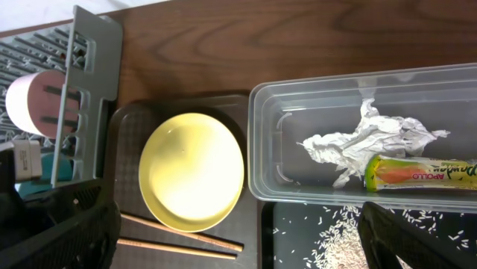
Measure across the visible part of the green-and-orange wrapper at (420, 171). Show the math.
True size ≈ 3.4 cm
Edges: (420, 158), (420, 187)
Size in pixels = 187 - 158 = 29 px
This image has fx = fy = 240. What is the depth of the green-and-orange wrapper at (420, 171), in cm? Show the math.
Distance from the camera = focal length × true size / size in pixels = 240 × 3.4 / 29 = 28.1 cm
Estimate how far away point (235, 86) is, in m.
0.403
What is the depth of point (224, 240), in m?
0.368
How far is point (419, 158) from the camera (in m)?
0.284
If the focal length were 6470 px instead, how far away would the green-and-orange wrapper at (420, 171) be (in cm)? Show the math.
Distance from the camera = focal length × true size / size in pixels = 6470 × 3.4 / 29 = 758.6 cm
